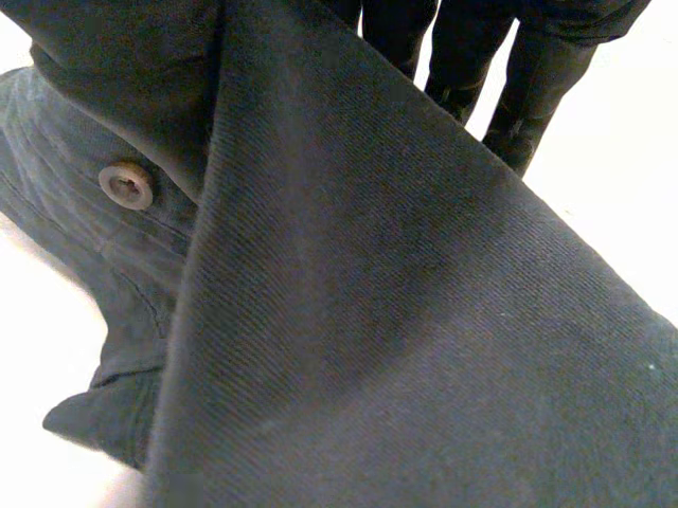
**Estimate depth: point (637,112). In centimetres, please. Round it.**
I'd say 58cm.

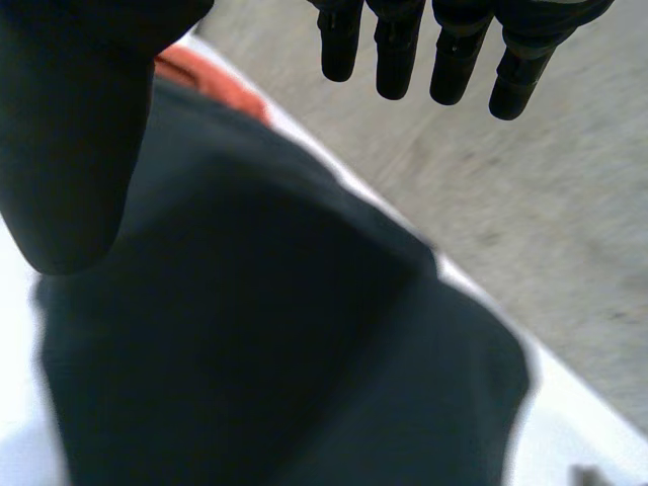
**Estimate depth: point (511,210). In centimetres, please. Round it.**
I'd say 62cm.

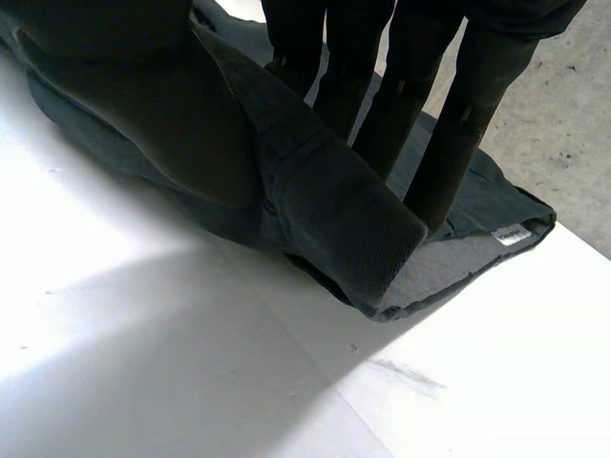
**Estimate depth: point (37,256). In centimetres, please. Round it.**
I'd say 13cm.

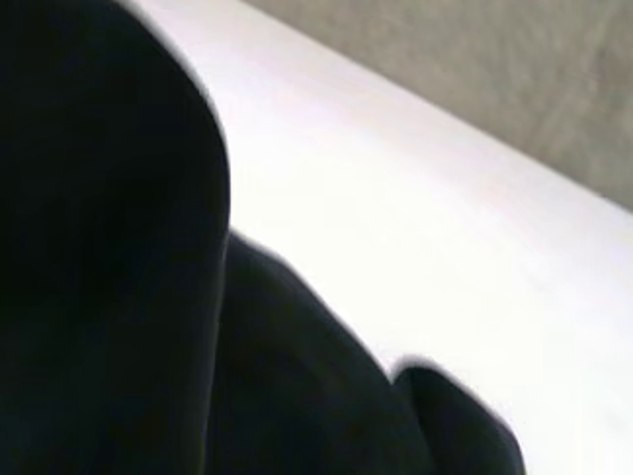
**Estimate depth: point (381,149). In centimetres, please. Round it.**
I'd say 67cm.

